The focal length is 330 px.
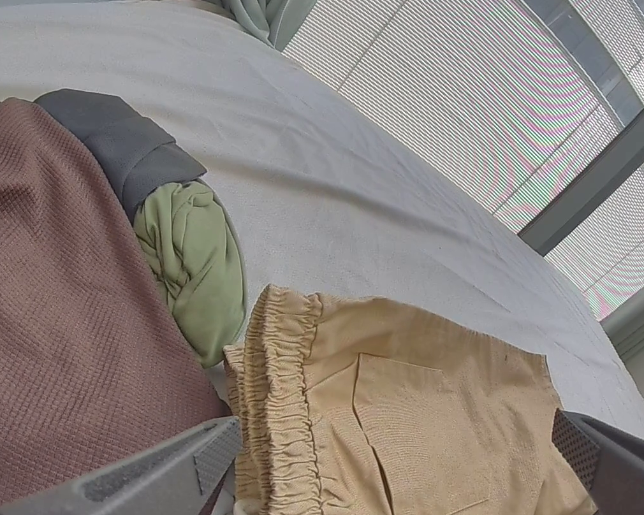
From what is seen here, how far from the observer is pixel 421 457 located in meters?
0.198

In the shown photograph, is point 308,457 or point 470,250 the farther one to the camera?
point 470,250

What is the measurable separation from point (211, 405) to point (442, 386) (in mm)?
203

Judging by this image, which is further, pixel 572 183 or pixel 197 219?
pixel 572 183

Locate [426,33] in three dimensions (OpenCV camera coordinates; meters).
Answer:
(0.328, -0.772, 0.954)

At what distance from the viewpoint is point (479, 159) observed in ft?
3.906

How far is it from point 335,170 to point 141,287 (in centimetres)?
39.0

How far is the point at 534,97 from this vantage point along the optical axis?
100.2 cm

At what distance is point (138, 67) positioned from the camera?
0.394m

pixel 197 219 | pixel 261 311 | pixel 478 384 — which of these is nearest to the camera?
pixel 261 311

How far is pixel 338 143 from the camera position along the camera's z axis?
630 mm

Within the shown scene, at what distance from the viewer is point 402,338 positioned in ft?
0.799

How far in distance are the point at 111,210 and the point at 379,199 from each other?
0.410 meters

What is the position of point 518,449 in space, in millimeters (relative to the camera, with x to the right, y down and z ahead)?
(174, 181, 244)

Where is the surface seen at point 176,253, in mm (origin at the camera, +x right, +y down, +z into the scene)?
(-93, -2, 208)

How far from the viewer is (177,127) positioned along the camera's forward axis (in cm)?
35.2

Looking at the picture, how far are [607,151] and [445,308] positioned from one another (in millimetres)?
1310

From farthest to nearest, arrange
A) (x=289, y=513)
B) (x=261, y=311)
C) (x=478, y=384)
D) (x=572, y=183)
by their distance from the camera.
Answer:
1. (x=572, y=183)
2. (x=478, y=384)
3. (x=261, y=311)
4. (x=289, y=513)

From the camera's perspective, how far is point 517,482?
0.677ft

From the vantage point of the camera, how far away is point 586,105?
3.173 feet

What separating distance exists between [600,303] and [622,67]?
121.4 cm

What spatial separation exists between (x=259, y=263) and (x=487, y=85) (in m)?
1.151

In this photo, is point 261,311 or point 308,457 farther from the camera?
point 261,311
